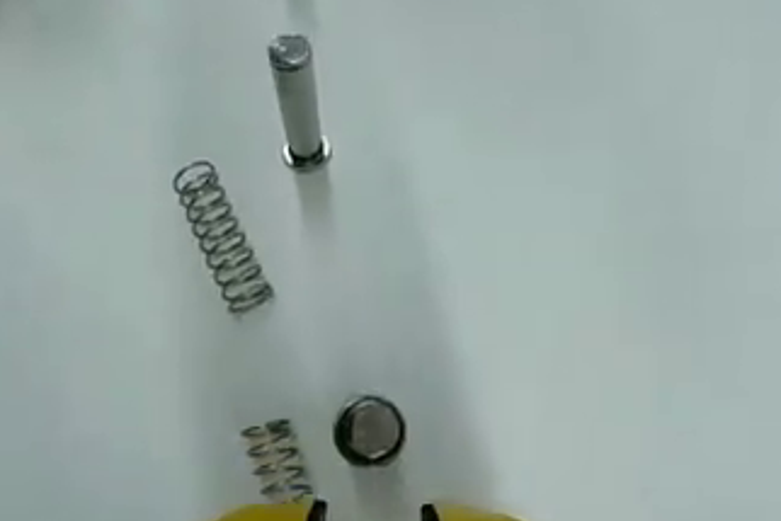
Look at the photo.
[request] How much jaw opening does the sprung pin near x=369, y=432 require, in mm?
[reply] Close to 22 mm.
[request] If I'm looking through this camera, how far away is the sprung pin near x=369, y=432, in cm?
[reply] About 15.6 cm from the camera.
